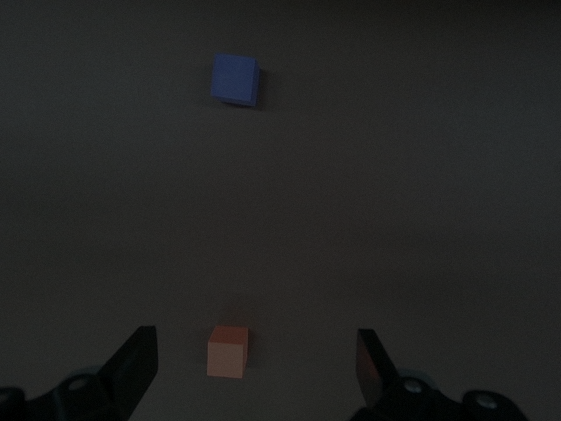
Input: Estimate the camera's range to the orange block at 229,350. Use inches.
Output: 22.4 inches
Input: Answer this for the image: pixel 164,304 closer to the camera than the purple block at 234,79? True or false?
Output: false
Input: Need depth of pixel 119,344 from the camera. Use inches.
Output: 25.1 inches
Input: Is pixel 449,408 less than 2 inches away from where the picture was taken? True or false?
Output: false
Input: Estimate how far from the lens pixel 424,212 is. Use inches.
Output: 22.6 inches
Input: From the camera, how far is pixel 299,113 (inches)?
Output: 21.7 inches
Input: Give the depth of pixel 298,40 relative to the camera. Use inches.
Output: 20.9 inches
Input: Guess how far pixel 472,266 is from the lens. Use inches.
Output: 23.1 inches
